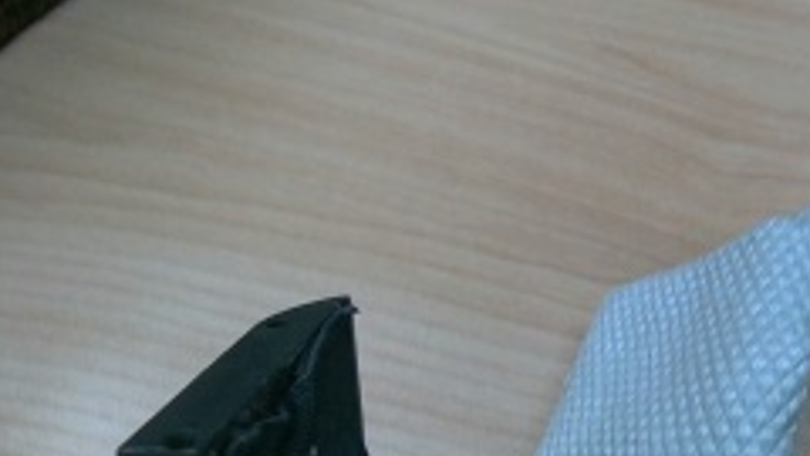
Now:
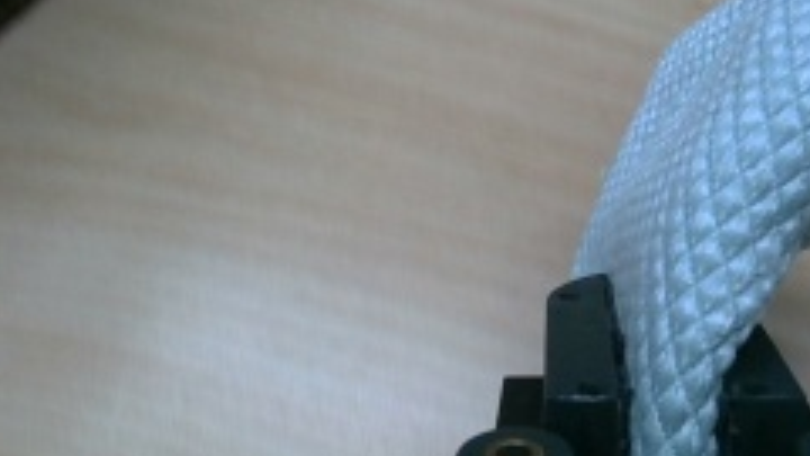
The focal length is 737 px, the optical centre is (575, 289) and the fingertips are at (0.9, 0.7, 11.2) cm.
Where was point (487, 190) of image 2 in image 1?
[431, 191]
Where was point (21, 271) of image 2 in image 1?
[6, 260]
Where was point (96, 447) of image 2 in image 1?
[78, 402]
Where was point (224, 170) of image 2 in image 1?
[197, 177]
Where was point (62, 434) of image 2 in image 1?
[44, 393]
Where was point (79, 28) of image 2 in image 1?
[58, 60]
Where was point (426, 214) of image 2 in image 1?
[378, 210]
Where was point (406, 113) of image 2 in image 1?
[359, 131]
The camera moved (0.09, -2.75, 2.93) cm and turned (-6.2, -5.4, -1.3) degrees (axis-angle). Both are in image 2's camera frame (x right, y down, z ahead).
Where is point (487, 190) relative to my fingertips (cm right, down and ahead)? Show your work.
Same point in image 1: (431, 191)
Lens distortion: small
Without the rotation = (431, 191) rotated by (6.2, 5.4, 1.3) degrees = (503, 108)
Shift in y = 108 - 190 = -82 px
Pixels from centre = 108 - 289 = -181 px
Depth = (focal length * move down - pixels from centre * move ahead) / shift = (737 * (-2.75) - (-181) * 2.93) / (-82) = (-2026.75 - (-530.33)) / (-82) = -1496.42 / (-82) = 18.2 cm
Right of the camera = (x - centre x) * depth / focal length = (487 - 575) * 18.2 / 737 = -2.2 cm
Down from the camera = (y - centre y) * depth / focal length = (190 - 289) * 18.2 / 737 = -2.4 cm
Offset = (right, down, depth) - fingertips = (-2.2, -2.4, 18.2) - (0.9, 0.7, 11.2) = (-3.1, -3.1, 7.0) cm
Between the fingers? no
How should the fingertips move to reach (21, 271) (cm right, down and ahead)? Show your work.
Same point in image 1: (6, 260)
Lens distortion: small
Without the rotation = (6, 260) rotated by (6.2, 5.4, 1.3) degrees = (106, 172)
Shift in y = 172 - 271 = -99 px
Pixels from centre = 172 - 289 = -117 px
Depth = (focal length * move down - pixels from centre * move ahead) / shift = (737 * (-2.75) - (-117) * 2.93) / (-99) = (-2026.75 - (-342.81)) / (-99) = -1683.94 / (-99) = 17.0 cm
Right of the camera = (x - centre x) * depth / focal length = (21 - 575) * 17.0 / 737 = -12.8 cm
Down from the camera = (y - centre y) * depth / focal length = (271 - 289) * 17.0 / 737 = -0.4 cm
Offset = (right, down, depth) - fingertips = (-12.8, -0.4, 17.0) - (0.9, 0.7, 11.2) = (-13.7, -1.1, 5.8) cm
Between the fingers? no
